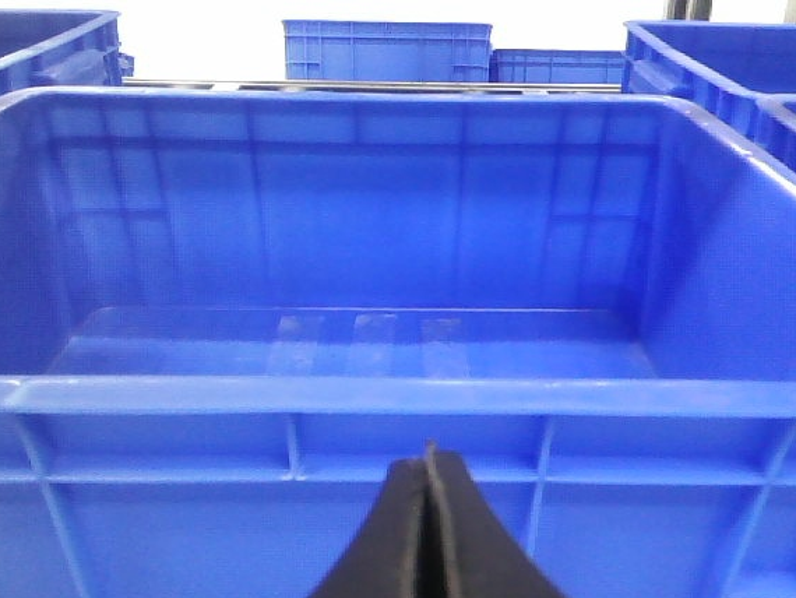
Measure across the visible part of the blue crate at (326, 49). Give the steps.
Physical size: about 34.4 cm
Edge pixels: (284, 49), (488, 54)
Size in the image = sqrt((488 - 284)^2 + (54 - 49)^2) = 204 px
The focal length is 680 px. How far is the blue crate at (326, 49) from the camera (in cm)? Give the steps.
Distance from the camera = focal length * physical size / size in the image = 680 * 34.4 / 204 = 114.7 cm
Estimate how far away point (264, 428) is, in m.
0.17
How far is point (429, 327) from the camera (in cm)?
47.5
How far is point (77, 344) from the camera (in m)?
0.46
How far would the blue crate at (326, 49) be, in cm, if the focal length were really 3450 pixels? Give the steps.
Distance from the camera = focal length * physical size / size in the image = 3450 * 34.4 / 204 = 581.8 cm
